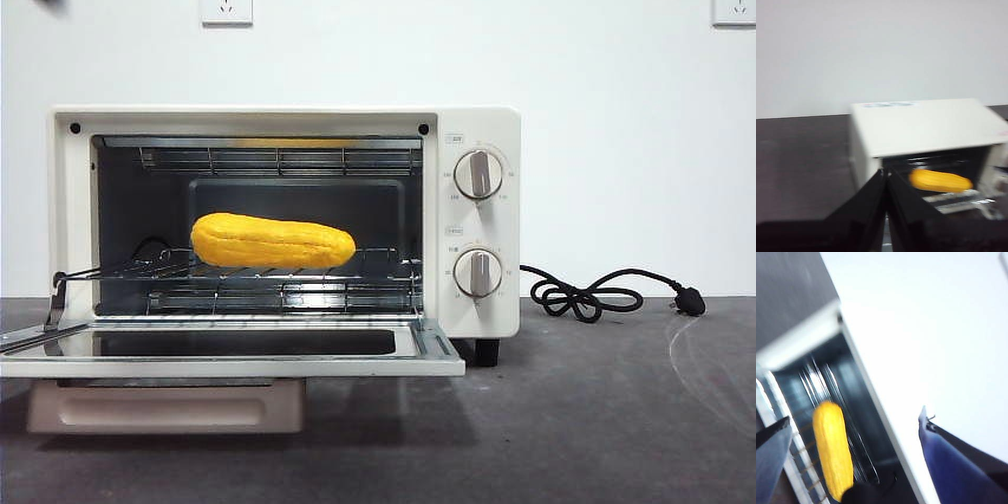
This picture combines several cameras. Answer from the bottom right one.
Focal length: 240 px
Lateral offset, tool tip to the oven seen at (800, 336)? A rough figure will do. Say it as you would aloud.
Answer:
left: seven centimetres
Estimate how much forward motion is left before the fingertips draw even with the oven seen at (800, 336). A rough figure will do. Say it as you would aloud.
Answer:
twenty centimetres
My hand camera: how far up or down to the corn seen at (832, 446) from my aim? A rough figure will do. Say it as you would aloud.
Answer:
down: thirteen centimetres
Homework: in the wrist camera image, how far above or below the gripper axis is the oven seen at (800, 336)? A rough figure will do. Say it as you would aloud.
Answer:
up: one centimetre
